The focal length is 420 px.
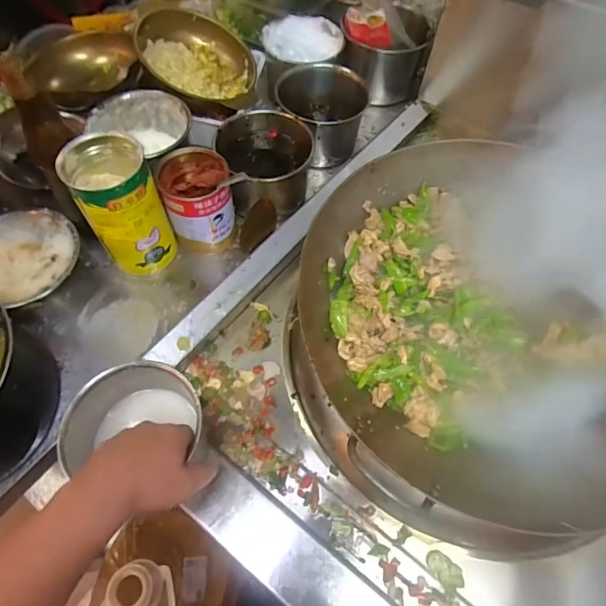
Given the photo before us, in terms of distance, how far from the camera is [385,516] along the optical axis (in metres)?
0.535

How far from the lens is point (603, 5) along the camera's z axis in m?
0.563

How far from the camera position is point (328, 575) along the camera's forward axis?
0.456 metres

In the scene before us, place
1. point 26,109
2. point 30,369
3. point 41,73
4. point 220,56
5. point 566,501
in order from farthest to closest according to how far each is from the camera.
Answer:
point 220,56, point 41,73, point 30,369, point 26,109, point 566,501

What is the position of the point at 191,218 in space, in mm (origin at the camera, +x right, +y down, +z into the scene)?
(-156, -118, 592)

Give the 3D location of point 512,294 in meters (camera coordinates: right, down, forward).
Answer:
(0.278, -0.011, 0.563)

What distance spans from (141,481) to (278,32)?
0.764 m

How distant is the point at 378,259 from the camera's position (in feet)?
1.902

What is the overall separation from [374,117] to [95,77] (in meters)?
0.525

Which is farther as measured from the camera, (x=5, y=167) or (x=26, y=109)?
(x=5, y=167)

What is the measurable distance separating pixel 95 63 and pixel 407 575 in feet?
3.052

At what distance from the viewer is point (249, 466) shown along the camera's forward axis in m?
0.552

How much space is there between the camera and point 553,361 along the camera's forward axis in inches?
19.88

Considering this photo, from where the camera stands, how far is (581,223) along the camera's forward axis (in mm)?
520

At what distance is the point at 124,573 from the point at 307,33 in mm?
991

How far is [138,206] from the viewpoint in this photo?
20.88 inches

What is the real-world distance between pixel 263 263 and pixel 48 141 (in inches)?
12.42

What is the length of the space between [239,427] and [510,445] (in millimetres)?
343

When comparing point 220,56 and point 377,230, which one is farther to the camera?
point 220,56

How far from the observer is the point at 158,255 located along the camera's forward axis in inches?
24.74

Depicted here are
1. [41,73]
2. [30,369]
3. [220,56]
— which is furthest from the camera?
[220,56]

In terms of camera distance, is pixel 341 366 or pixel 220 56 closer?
pixel 341 366

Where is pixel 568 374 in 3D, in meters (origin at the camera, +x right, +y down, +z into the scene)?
(0.310, 0.084, 0.496)
